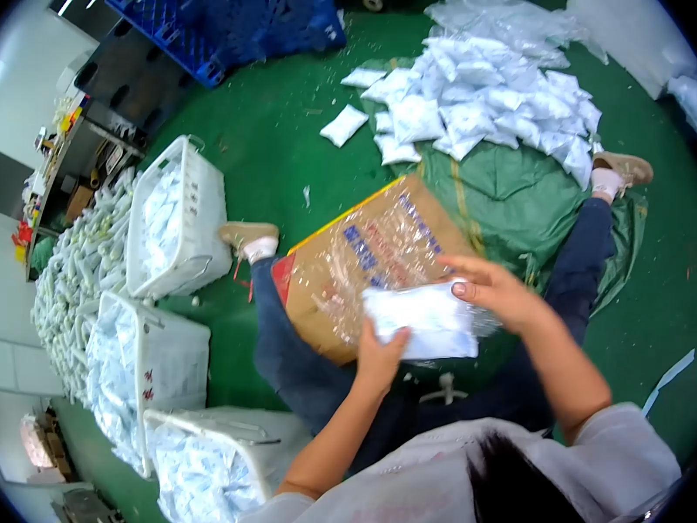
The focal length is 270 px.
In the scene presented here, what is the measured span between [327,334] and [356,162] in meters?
0.60

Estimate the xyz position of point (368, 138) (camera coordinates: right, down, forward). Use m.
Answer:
(0.074, -0.434, 0.880)

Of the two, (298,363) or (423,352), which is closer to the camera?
(423,352)

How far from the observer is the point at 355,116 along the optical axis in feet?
2.95

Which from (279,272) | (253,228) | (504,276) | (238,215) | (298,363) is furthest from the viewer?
(238,215)

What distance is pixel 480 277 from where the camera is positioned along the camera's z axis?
0.33m

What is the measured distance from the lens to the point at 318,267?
62.1 centimetres

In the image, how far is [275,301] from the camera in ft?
2.12

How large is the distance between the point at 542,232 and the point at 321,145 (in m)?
0.84

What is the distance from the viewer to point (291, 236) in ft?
3.00

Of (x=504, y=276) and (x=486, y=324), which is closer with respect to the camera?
(x=504, y=276)

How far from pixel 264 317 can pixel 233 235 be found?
406 millimetres

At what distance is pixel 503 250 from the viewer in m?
0.63

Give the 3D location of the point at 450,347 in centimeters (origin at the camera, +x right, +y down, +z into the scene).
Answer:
(14.3, 12.0, 34.0)

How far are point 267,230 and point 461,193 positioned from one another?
643mm

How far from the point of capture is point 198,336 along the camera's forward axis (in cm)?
88.1

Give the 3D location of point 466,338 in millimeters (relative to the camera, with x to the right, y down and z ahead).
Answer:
(164, 107, 337)

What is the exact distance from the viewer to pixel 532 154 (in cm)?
67.1

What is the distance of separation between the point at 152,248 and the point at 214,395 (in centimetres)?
63.4

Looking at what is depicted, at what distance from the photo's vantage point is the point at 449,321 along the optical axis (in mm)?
340

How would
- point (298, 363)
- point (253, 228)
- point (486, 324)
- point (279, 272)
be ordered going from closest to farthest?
point (486, 324) → point (298, 363) → point (279, 272) → point (253, 228)

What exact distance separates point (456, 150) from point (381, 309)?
1.981 feet

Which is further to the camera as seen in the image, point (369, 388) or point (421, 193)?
point (421, 193)
